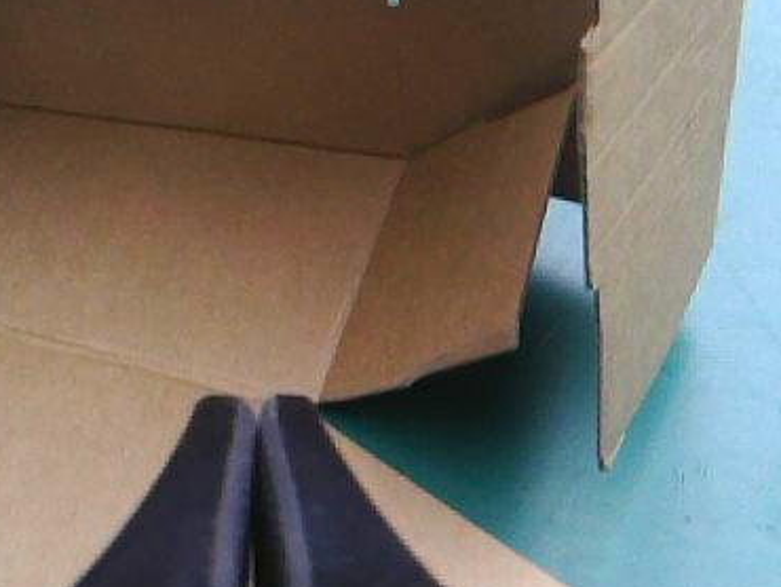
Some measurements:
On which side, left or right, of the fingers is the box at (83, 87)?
left

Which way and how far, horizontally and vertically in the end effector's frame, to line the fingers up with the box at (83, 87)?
6.3 cm left, 2.9 cm down

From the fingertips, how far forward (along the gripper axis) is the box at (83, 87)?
28.6 cm

